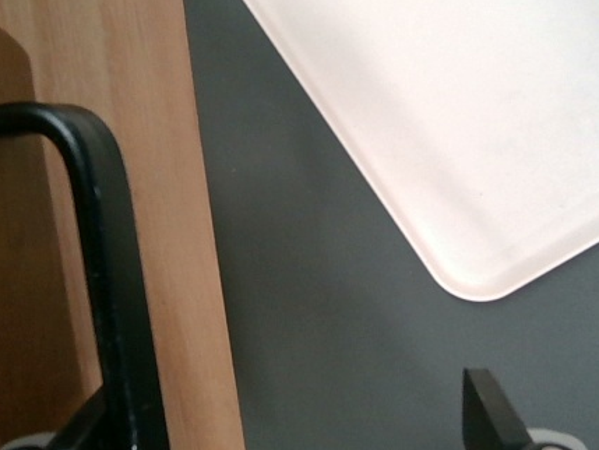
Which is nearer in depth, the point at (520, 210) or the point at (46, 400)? point at (46, 400)
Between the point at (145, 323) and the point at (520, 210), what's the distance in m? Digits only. 0.279
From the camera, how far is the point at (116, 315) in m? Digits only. 0.117
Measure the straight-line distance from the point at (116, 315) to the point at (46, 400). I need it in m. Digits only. 0.047
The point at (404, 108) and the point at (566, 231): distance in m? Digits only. 0.130
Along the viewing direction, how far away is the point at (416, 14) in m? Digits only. 0.338
